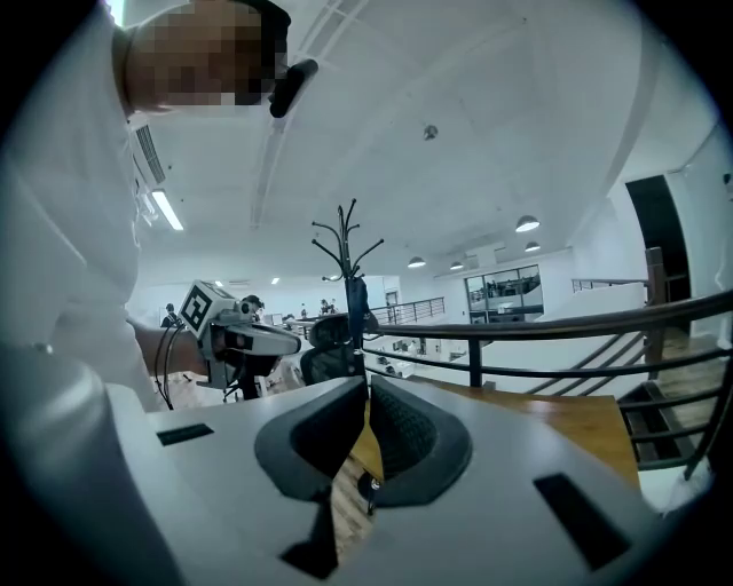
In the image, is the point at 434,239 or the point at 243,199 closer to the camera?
the point at 243,199

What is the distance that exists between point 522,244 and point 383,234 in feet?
15.690

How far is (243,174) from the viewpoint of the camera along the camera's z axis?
2110 mm

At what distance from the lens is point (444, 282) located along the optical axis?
6264mm

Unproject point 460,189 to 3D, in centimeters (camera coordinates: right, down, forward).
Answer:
(209.1, -235.3, 331.7)

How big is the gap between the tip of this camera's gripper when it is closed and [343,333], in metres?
0.908

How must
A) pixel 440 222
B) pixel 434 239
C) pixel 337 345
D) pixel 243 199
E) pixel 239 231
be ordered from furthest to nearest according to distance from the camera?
pixel 434 239 > pixel 440 222 > pixel 239 231 > pixel 243 199 > pixel 337 345

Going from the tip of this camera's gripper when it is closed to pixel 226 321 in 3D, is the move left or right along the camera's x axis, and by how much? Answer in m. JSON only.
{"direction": "left", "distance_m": 0.200}

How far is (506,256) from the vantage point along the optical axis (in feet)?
16.990

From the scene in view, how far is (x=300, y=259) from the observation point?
4466mm

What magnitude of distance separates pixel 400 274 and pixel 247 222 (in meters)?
4.678

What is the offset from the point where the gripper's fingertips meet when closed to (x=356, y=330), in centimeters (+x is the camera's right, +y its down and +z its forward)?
(-4.6, 11.6, 68.2)

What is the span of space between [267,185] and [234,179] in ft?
1.898

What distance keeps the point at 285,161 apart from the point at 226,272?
305.5 cm

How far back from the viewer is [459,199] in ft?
12.101

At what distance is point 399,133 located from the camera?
6.678 feet

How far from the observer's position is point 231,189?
230.9 centimetres

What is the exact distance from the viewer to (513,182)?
9.145 feet

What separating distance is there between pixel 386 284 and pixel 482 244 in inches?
148.38

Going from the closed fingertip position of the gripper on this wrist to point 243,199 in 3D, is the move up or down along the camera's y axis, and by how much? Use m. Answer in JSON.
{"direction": "up", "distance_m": 1.849}

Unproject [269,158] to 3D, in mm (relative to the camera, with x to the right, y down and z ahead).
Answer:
(-1392, -1910, 1897)

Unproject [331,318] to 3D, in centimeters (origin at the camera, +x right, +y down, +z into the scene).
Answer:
(-20.6, 14.2, 95.6)

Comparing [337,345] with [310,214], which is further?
[310,214]

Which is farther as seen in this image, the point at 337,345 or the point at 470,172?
the point at 470,172

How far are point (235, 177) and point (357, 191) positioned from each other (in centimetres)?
230.9

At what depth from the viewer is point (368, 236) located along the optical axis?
16.125 ft

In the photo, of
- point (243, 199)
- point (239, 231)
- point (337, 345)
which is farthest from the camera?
point (239, 231)
